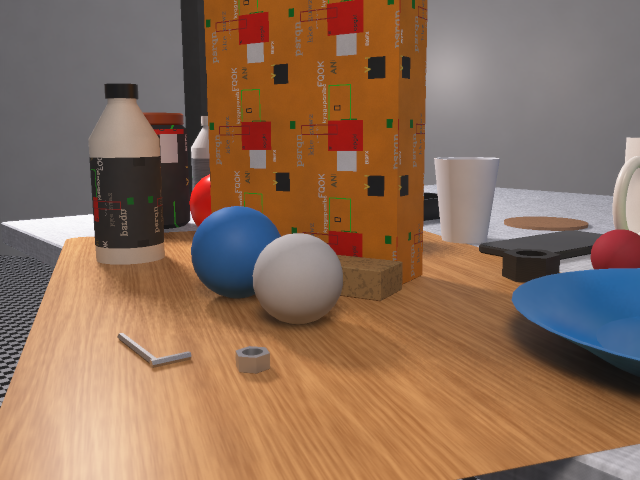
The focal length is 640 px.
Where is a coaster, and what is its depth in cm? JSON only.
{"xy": [546, 223], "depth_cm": 80.3}
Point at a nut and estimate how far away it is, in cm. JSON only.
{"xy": [252, 359], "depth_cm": 32.0}
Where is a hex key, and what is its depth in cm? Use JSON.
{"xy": [150, 357], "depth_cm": 33.4}
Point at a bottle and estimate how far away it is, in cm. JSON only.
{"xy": [126, 182], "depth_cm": 57.9}
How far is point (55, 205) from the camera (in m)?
3.916
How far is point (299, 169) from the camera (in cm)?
52.6
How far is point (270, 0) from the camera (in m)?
0.518
